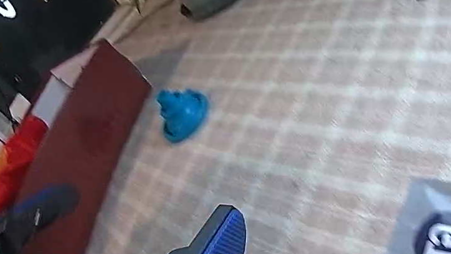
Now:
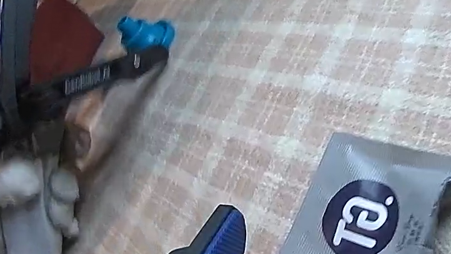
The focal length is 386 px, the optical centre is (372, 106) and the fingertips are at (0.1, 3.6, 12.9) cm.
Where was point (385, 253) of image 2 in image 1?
out of view
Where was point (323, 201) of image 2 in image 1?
[411, 230]
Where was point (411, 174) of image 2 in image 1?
out of view
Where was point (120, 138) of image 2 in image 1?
[195, 186]
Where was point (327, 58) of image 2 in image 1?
[397, 118]
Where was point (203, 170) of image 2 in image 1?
[294, 212]
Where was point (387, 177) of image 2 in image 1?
out of view
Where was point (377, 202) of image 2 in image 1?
out of view
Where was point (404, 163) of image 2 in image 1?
out of view
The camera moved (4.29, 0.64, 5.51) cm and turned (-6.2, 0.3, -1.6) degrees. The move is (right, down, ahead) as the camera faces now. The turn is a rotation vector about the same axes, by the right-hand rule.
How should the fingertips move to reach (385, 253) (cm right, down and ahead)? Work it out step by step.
In image 1: out of view, so can't triangulate
Depth ≈ 14.2 cm
Right of the camera ≈ 0.5 cm
Down from the camera ≈ 5.7 cm
Offset = (right, down, depth) - fingertips = (0.5, 5.7, 14.2) - (0.1, 3.6, 12.9) = (0.4, 2.1, 1.3) cm
Between the fingers? no
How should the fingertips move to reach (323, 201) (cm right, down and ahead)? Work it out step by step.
In image 1: (411, 230)
Lens distortion: small
Corrected for the turn = (411, 230) rotated by (6.2, -0.3, 1.6) degrees = (405, 186)
Disparity in x = 405 - 323 = 82 px
Pixels from centre = 405 - 372 = 33 px
Depth = (focal length * move right - pixels from centre * move ahead) / disparity = (386 * 4.29 - 33 * 5.51) / 82 = (1655.94 - 181.83) / 82 = 1474.11 / 82 = 18.0 cm
Right of the camera ≈ -2.4 cm
Down from the camera ≈ 4.6 cm
Offset = (right, down, depth) - fingertips = (-2.4, 4.6, 18.0) - (0.1, 3.6, 12.9) = (-2.5, 1.0, 5.1) cm
Between the fingers? no
